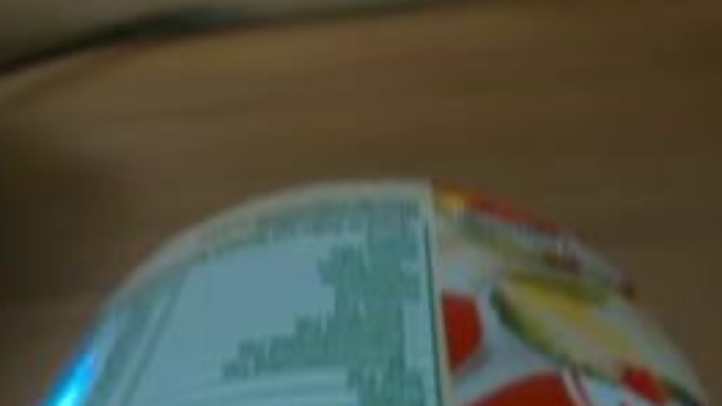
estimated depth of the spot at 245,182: 32.7 cm
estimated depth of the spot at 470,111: 34.2 cm
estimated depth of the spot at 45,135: 32.9 cm
